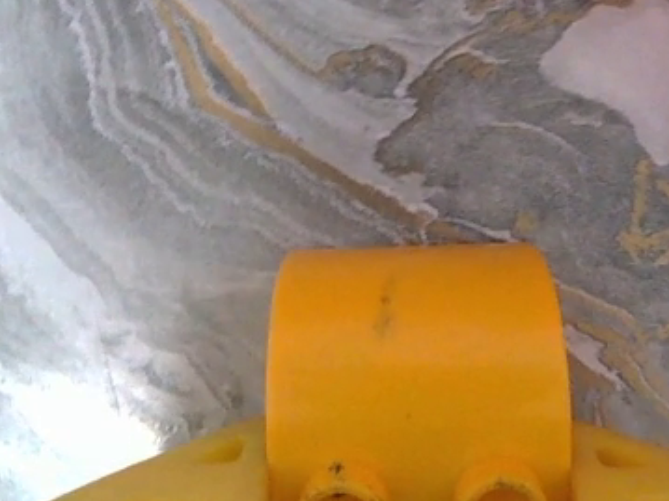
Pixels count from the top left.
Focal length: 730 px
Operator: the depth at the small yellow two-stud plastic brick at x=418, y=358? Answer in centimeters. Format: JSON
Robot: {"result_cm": 7.4}
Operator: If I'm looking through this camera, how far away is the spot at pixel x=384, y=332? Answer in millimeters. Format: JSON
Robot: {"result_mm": 76}
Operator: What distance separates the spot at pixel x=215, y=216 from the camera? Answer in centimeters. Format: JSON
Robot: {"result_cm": 9.4}
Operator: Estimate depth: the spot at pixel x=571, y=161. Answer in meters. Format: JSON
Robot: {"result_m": 0.091}
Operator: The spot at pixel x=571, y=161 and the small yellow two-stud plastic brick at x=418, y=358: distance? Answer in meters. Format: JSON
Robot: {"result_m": 0.035}
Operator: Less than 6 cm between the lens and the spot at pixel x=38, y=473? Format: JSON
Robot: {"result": false}
